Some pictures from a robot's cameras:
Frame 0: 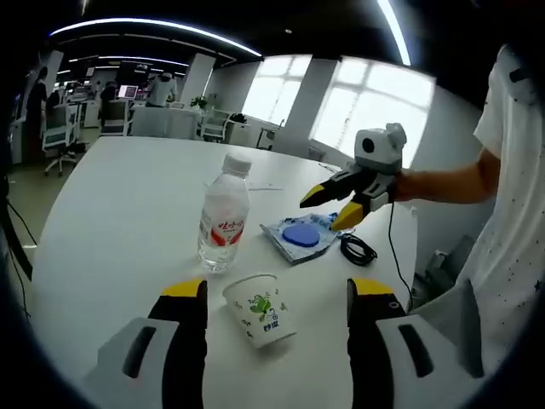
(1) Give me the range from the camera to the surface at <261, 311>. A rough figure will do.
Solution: about 16 cm
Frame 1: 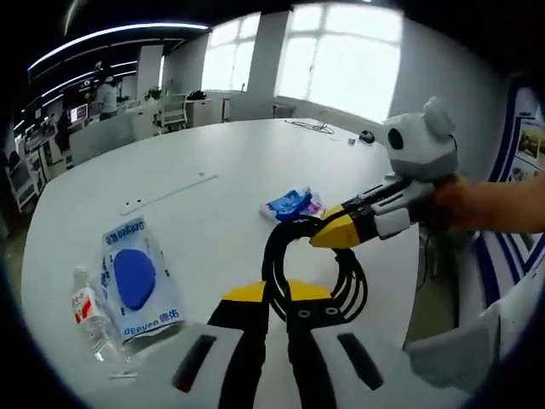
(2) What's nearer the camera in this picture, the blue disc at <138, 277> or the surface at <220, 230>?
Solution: the blue disc at <138, 277>
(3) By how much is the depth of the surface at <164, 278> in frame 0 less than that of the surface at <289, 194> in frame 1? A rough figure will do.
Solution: 25 cm
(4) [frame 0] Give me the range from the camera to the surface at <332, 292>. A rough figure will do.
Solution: about 29 cm
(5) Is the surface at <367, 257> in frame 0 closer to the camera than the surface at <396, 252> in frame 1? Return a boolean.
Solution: false
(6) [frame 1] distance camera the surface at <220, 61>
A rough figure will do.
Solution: about 292 cm
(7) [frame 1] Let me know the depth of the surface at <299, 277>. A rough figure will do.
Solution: about 27 cm
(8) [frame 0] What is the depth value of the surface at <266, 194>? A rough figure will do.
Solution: about 58 cm
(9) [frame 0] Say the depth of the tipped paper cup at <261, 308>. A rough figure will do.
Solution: about 17 cm
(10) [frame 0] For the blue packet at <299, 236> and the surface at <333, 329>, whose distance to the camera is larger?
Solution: the blue packet at <299, 236>
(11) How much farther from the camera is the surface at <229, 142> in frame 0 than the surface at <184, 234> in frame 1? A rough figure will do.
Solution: 300 cm
